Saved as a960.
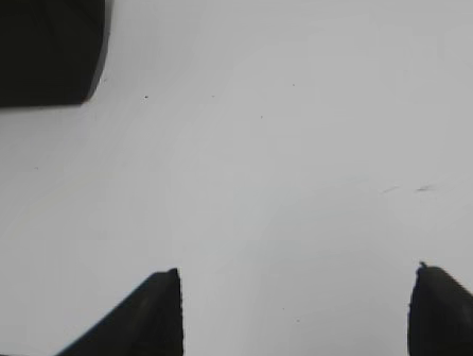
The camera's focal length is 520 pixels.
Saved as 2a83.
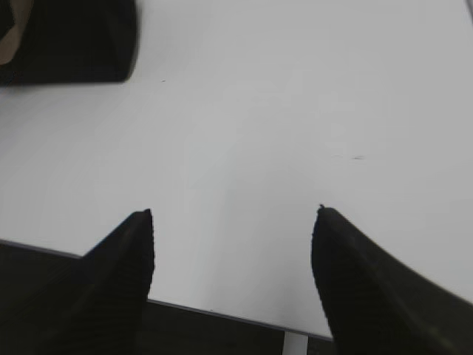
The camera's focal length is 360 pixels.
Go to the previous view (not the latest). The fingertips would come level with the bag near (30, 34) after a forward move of 31.2 centimetres.
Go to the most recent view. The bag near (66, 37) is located 36.5 centimetres from the end effector's fingertips.
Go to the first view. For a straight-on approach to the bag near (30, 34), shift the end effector 19.3 centimetres left and 2.6 centimetres up.
